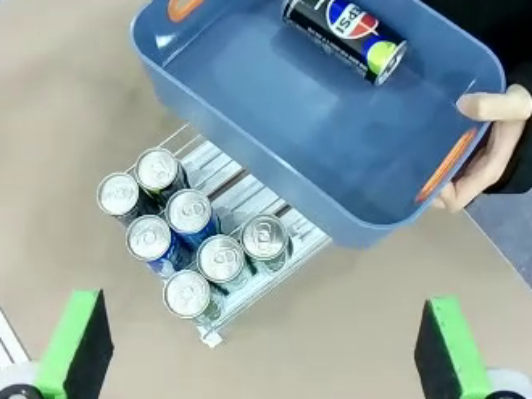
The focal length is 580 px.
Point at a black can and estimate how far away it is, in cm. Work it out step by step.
Pixel: (336, 23)
Opposite edges: (327, 52), (358, 6)
Apparent span = √((358 - 327)² + (52 - 6)²) = 55 px
Real span ≈ 5.3 cm
Distance = focal length · real span / apparent span = 580 · 5.3 / 55 = 55.9 cm
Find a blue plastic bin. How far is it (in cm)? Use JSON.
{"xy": [357, 152], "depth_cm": 53.3}
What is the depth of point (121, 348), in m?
0.729
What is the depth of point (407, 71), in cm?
55.6
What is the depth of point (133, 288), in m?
0.756
